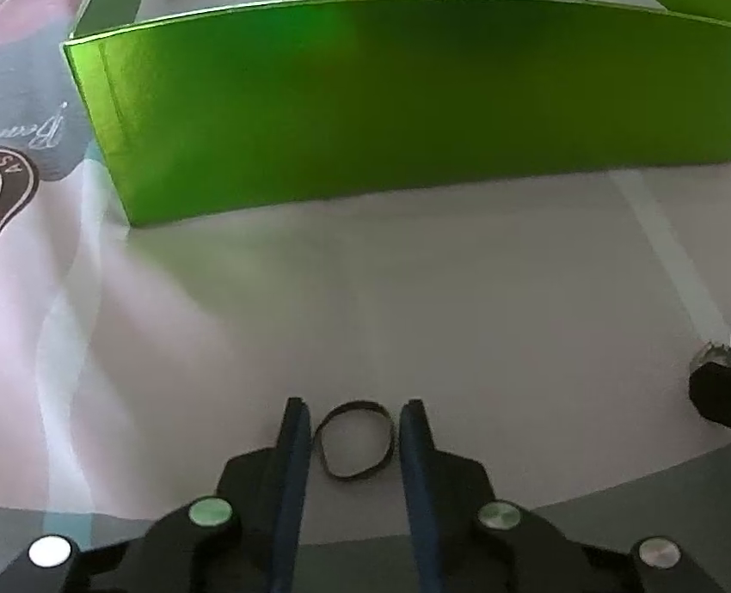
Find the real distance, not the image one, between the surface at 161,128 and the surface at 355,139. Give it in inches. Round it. Somewhere around 2 inches.
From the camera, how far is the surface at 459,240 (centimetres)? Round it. It's roughly 17 centimetres from the lens.
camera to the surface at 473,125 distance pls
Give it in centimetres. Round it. I'd estimate 16 centimetres.
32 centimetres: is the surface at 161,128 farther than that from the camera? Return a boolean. False
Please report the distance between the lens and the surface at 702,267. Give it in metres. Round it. 0.17 metres from the camera.
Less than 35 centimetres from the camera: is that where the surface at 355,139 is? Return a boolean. True
